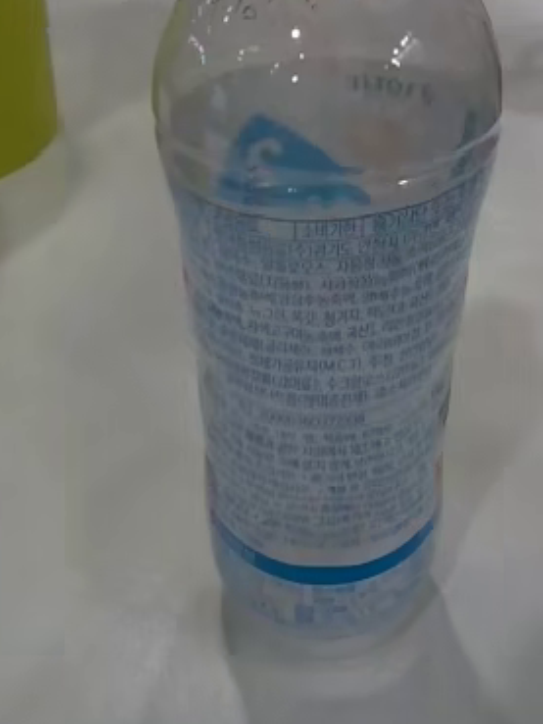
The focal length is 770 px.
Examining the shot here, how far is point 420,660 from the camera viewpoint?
220 millimetres

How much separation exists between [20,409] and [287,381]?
0.178 metres

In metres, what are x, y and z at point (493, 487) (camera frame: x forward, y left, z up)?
(0.261, -0.074, -0.041)

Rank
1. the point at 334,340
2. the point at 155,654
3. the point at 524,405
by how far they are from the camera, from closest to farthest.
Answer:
1. the point at 334,340
2. the point at 155,654
3. the point at 524,405

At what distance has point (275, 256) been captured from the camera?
13.2cm

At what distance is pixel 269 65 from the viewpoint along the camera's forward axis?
4.59 inches

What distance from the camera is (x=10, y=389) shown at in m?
0.306

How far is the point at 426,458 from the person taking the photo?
0.180 m

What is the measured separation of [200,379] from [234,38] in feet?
0.266

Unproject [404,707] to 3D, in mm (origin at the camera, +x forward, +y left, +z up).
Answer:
(211, -35, -90)

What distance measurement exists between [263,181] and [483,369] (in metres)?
0.201

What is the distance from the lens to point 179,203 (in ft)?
0.458

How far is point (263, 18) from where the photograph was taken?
0.379ft

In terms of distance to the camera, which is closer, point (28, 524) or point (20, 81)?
point (28, 524)

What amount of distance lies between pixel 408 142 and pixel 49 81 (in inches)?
15.21

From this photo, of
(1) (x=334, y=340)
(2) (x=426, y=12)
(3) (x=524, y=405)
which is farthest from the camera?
(3) (x=524, y=405)

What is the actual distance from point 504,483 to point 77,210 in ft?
0.853

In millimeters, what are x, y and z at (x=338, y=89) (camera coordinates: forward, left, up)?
(117, -10, 43)

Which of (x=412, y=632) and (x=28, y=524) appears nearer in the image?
(x=412, y=632)

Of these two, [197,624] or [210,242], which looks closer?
[210,242]

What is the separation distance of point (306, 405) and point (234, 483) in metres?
0.039

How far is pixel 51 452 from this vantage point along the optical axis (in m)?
0.282

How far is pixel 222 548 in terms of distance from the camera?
8.15 inches
